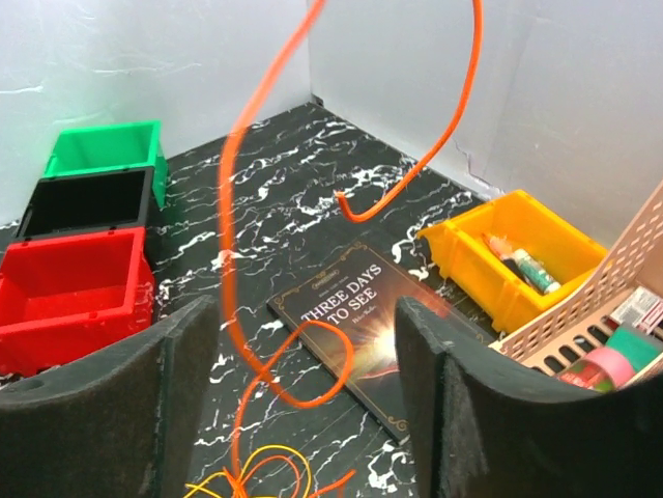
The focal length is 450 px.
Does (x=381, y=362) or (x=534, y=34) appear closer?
(x=381, y=362)

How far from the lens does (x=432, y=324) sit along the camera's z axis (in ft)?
0.345

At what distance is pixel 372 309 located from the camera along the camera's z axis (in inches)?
19.48

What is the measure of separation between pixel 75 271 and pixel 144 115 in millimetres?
317

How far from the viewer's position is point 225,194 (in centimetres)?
64.4

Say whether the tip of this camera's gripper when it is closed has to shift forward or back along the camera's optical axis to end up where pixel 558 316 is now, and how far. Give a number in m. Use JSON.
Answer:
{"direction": "forward", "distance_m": 0.280}

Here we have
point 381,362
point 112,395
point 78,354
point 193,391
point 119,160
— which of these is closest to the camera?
point 112,395

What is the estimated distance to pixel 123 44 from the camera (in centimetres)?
63.4

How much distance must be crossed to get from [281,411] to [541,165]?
452 mm

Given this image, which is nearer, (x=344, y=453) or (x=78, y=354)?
(x=344, y=453)

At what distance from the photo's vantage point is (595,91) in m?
0.506

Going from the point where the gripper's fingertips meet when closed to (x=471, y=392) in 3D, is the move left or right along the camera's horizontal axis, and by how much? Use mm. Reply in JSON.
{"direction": "right", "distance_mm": 32}

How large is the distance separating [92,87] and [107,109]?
0.124 feet

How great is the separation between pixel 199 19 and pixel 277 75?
0.577 feet

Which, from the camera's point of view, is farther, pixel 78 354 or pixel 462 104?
pixel 462 104

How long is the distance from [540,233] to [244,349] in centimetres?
36.2

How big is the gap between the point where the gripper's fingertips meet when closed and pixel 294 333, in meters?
0.340

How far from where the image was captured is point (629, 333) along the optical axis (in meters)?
0.453

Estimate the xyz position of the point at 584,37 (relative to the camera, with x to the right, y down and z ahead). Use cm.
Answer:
(27.6, -22.9, 48.9)

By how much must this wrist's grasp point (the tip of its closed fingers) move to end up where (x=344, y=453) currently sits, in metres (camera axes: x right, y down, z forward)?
(0.021, 0.162, 0.246)

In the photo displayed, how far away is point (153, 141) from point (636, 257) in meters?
0.598

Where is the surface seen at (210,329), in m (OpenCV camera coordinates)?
(-0.029, 0.020, 0.109)

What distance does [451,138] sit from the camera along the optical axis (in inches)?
27.00

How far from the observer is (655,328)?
0.481 m

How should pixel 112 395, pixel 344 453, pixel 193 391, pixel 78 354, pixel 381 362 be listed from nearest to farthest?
pixel 112 395 → pixel 193 391 → pixel 381 362 → pixel 344 453 → pixel 78 354

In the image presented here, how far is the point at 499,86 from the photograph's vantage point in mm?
591

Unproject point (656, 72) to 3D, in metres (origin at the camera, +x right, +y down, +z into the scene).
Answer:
(0.328, -0.178, 0.454)
